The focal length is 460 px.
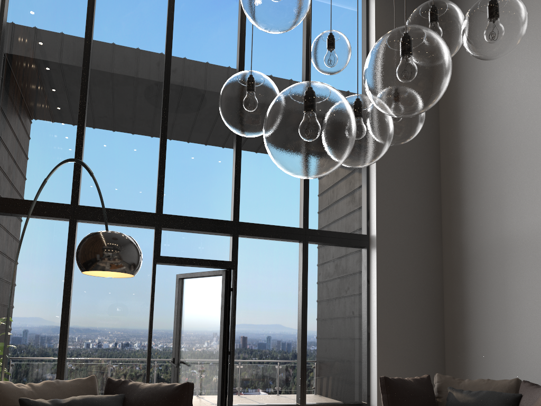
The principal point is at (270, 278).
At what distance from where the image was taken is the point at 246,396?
17.0 ft

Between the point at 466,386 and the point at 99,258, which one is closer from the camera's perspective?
the point at 99,258

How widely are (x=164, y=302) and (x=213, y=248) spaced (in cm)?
1718

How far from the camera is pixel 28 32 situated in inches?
194

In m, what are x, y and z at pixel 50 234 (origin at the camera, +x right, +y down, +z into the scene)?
(-2.26, -0.45, 4.76)

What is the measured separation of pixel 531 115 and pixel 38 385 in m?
5.11

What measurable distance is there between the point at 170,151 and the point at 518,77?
151 inches

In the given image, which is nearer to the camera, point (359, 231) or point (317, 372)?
point (317, 372)

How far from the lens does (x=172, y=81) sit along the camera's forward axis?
5.36m

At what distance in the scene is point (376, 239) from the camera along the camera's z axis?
18.5ft

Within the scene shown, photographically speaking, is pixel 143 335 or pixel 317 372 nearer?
pixel 143 335

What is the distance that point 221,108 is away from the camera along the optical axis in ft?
5.67

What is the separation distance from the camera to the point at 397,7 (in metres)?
6.14

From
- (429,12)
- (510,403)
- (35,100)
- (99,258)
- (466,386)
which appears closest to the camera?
(429,12)

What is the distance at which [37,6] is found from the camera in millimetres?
4993

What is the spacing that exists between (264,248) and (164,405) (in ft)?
8.96

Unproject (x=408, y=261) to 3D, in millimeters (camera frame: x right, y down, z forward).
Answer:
(1704, -209, 5725)

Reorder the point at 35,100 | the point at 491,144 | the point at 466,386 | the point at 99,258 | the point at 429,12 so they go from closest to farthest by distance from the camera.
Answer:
the point at 429,12
the point at 99,258
the point at 466,386
the point at 35,100
the point at 491,144

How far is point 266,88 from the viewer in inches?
66.0

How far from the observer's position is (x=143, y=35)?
532 centimetres

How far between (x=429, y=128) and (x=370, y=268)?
81.3 inches

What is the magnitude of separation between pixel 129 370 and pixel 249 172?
263cm

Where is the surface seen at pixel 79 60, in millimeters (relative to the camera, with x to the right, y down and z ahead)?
(-2091, -2389, 5064)
